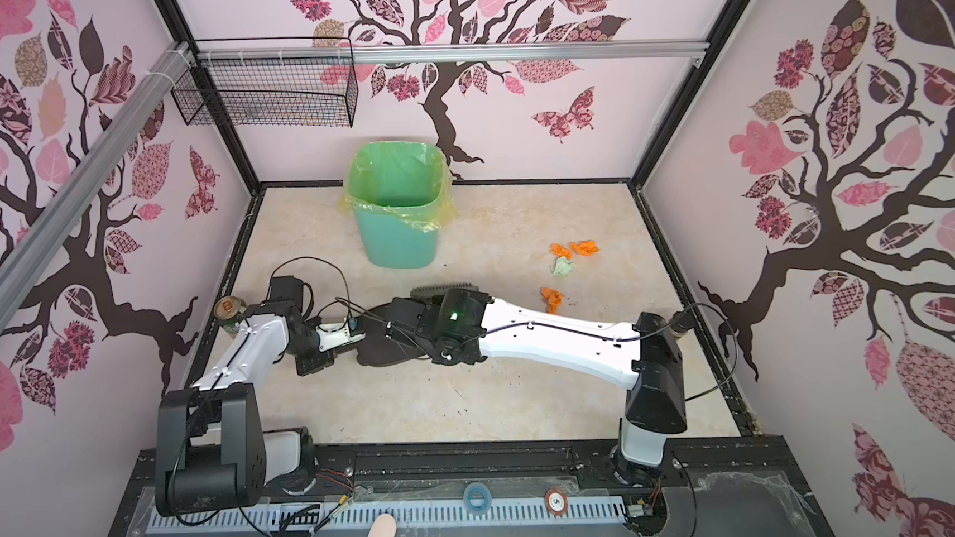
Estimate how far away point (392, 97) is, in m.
1.059
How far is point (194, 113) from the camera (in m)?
0.901
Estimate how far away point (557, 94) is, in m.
1.066
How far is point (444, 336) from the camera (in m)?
0.514
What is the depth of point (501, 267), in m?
1.043
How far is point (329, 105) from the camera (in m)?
0.858
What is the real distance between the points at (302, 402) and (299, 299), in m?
0.254
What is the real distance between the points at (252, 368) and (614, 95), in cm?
105.6
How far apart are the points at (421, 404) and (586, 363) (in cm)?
47.3
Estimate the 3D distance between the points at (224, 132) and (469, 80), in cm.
65.7
